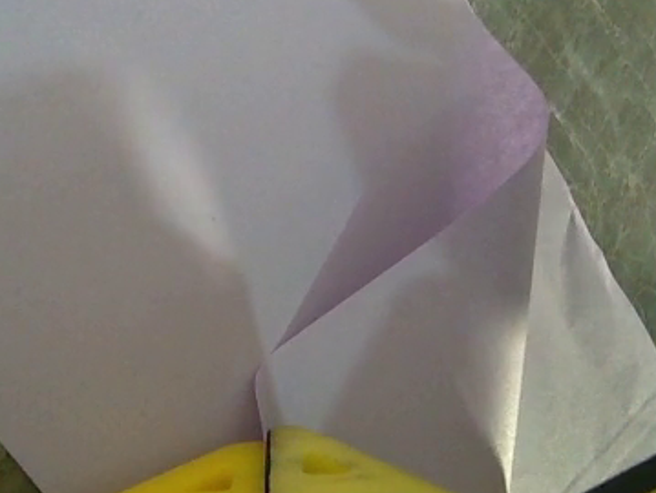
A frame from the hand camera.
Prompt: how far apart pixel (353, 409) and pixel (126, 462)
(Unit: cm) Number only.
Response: 3.4

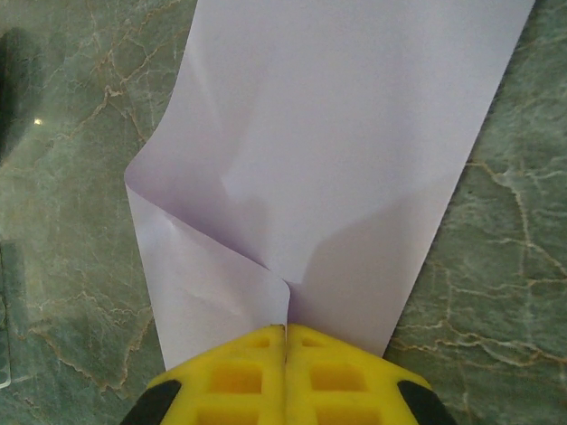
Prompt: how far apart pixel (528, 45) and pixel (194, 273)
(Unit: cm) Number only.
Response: 10.3

